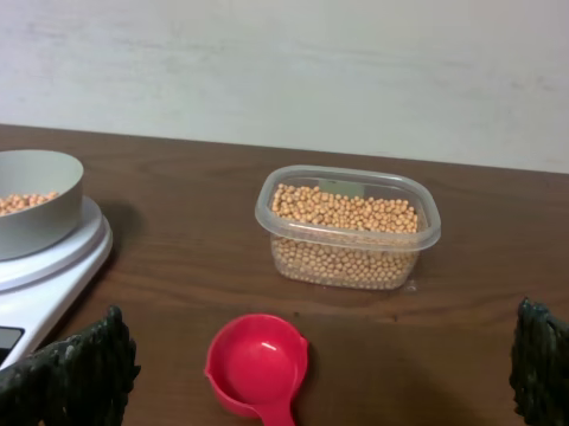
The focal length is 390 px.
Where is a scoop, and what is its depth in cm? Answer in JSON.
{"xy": [256, 365], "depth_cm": 26.2}
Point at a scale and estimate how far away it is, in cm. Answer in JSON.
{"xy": [6, 297], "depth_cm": 28.4}
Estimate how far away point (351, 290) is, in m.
0.349
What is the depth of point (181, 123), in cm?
59.7
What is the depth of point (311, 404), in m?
0.254
